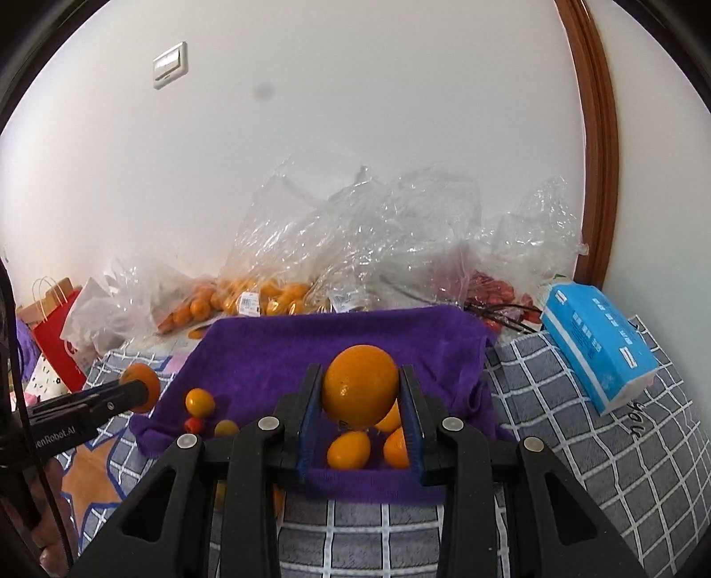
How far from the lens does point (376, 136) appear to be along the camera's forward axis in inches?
14.61

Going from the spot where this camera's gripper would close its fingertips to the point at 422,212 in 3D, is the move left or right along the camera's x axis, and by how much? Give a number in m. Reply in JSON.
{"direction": "right", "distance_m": 0.056}

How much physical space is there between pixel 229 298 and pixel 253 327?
12.5cm

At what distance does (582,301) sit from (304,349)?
0.34m

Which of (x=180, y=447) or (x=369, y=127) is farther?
(x=369, y=127)

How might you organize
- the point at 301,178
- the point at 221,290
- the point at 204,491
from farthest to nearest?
the point at 221,290
the point at 301,178
the point at 204,491

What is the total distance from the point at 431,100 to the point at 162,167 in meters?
0.51

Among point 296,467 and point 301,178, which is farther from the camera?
point 301,178

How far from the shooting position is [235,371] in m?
0.31

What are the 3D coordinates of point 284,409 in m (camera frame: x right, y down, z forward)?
(-0.025, 0.035, 0.084)

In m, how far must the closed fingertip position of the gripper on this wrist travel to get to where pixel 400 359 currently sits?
0.18

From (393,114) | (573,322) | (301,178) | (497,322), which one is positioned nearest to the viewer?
(573,322)

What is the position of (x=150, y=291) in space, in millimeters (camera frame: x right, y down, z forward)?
(-323, -18, 331)

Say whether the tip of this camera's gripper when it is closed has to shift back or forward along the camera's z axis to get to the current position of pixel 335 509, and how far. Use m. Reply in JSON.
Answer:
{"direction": "forward", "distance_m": 0.040}

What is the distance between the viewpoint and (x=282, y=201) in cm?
34.8

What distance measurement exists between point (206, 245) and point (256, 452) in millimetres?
518

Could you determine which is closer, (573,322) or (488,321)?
(573,322)

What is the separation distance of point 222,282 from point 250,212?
0.15 metres

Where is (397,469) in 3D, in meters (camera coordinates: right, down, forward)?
(0.028, 0.126, 0.179)

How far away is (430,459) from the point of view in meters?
0.07

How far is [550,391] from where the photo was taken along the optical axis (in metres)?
0.22

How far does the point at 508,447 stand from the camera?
0.216 feet

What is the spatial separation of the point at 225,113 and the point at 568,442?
0.64 m

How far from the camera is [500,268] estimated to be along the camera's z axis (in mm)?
374

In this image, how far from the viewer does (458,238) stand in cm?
27.6

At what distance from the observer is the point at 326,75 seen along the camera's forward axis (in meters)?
0.32

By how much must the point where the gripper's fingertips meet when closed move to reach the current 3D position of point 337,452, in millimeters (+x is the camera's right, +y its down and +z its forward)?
(-19, 78, 58)
